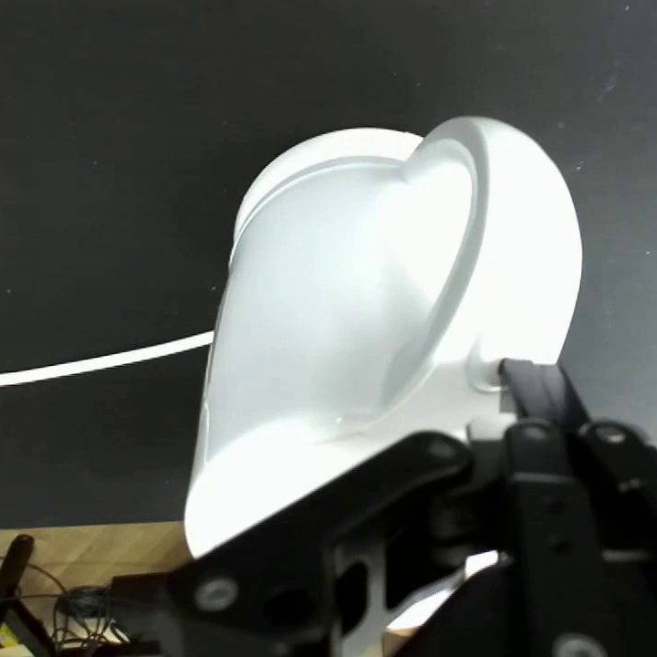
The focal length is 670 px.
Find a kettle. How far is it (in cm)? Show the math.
Position in the image: (405, 261)
Edges: (208, 367), (572, 205)
Span in the image = √((572 − 208)² + (367 − 205)²) = 398 px
Physical span ≈ 13.2 cm
Depth = focal length × physical span ÷ span in the image = 670 × 13.2 ÷ 398 = 22.2 cm
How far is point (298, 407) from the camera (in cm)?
19.1
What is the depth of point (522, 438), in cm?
12.7
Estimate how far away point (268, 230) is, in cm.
27.0
